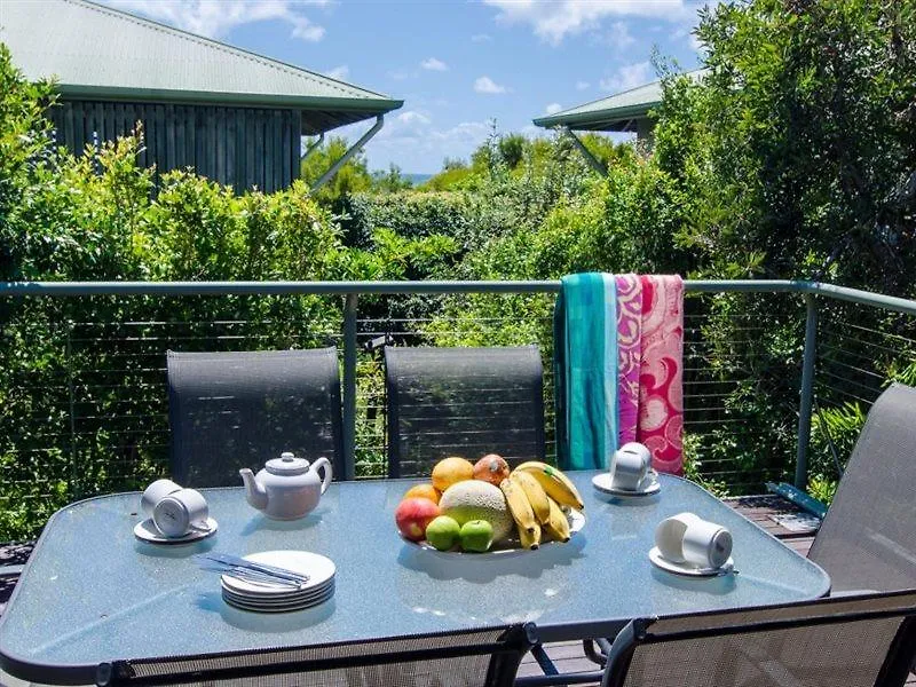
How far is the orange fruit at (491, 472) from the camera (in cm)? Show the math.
Edges: (475, 463), (509, 474)
Physical size: about 8.6 cm
Size in the image = sqrt((509 - 475)^2 + (474 - 463)^2) = 36 px
Focal length: about 940 px
Depth = focal length * physical size / size in the image = 940 * 8.6 / 36 = 224.6 cm
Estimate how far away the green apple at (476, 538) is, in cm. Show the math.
Edges: (459, 536), (493, 536)
Physical size: about 7.4 cm
Size in the image = 493 - 459 = 34 px
Depth = focal length * physical size / size in the image = 940 * 7.4 / 34 = 204.6 cm
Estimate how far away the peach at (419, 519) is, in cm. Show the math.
Edges: (417, 497), (417, 542)
Physical size: about 10.2 cm
Size in the image = 542 - 497 = 45 px
Depth = focal length * physical size / size in the image = 940 * 10.2 / 45 = 213.1 cm
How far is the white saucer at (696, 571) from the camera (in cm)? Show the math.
Edges: (649, 559), (737, 570)
Physical size: about 19.5 cm
Size in the image = sqrt((737 - 649)^2 + (570 - 559)^2) = 89 px
Depth = focal length * physical size / size in the image = 940 * 19.5 / 89 = 206.0 cm
